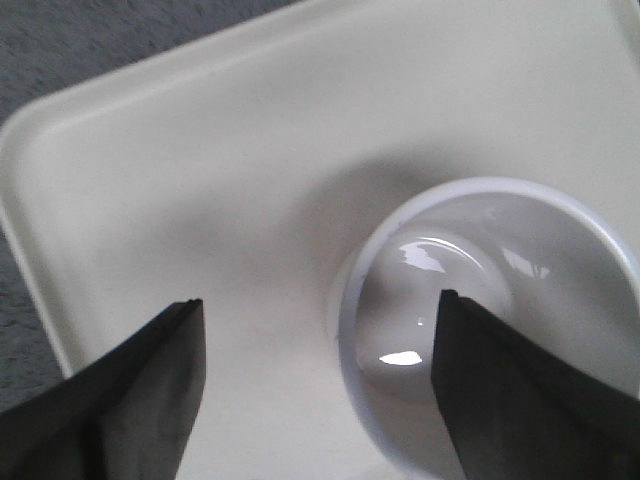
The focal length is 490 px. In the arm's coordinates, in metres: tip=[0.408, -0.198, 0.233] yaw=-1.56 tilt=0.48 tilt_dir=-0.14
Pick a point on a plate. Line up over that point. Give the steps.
Plate: at (201, 169)
Going straight down, the gripper lands at: (293, 320)
Error right in the image ≈ -0.044 m
Error up in the image ≈ 0.065 m
Image right, in the arm's axes = (cos(yaw), sin(yaw)) = (cos(-1.56), sin(-1.56)) = (0.011, -1.000)
Image up, in the arm's axes = (-sin(yaw), cos(yaw)) = (1.000, 0.011)
Move = error right · image right + error up · image up = -0.044 · (0.011, -1.000) + 0.065 · (1.000, 0.011) = (0.065, 0.045) m
Goal = tip + move = (0.408, -0.198) + (0.065, 0.045) = (0.473, -0.153) m
Distance to move = √(0.065² + 0.045²) = 0.079 m
Lined up before the move (within 0.02 m)? 0.079 ≥ 0.02, so no
